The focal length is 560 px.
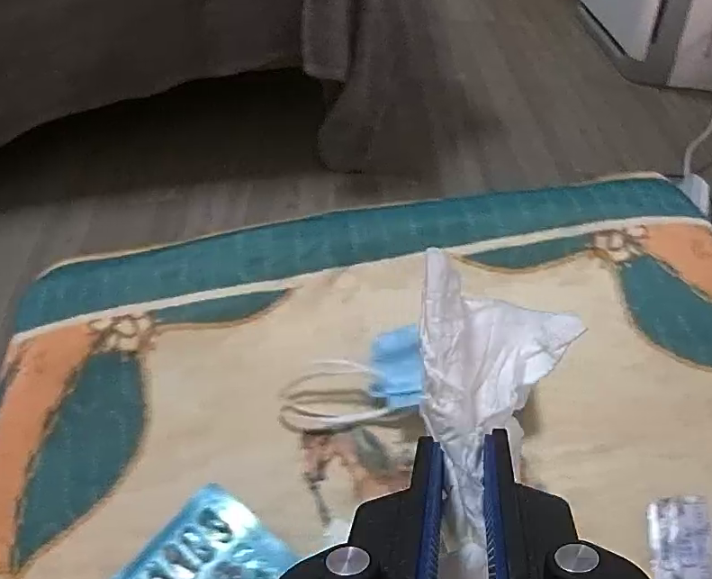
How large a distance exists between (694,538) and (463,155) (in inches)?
26.67

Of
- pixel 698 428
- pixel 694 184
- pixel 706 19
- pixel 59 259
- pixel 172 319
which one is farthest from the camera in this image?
pixel 706 19

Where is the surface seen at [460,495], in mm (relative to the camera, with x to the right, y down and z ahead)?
(23, 47, 119)

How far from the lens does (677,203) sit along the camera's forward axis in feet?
1.196

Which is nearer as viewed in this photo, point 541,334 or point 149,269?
point 541,334

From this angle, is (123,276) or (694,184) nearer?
(123,276)

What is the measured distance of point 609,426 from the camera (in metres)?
0.266

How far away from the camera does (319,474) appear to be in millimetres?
267

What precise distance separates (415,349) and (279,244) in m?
0.123

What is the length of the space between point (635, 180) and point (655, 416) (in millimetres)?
204

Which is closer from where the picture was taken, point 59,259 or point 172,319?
point 172,319

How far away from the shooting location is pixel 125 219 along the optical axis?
76.7 cm

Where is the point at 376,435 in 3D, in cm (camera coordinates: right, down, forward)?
(0.9, 7.5, 27.8)

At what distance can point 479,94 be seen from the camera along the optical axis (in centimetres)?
92.3

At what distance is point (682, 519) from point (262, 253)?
0.947ft

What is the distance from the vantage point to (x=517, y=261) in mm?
338

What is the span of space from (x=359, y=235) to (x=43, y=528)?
0.263m

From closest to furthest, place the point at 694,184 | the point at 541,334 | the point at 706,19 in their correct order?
the point at 541,334 < the point at 694,184 < the point at 706,19

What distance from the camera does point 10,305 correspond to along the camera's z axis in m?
0.682

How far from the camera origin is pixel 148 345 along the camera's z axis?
1.052ft

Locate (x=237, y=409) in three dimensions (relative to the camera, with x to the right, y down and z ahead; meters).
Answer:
(-0.067, 0.064, 0.295)

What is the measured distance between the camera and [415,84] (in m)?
0.955

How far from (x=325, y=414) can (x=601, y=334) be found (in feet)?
0.545
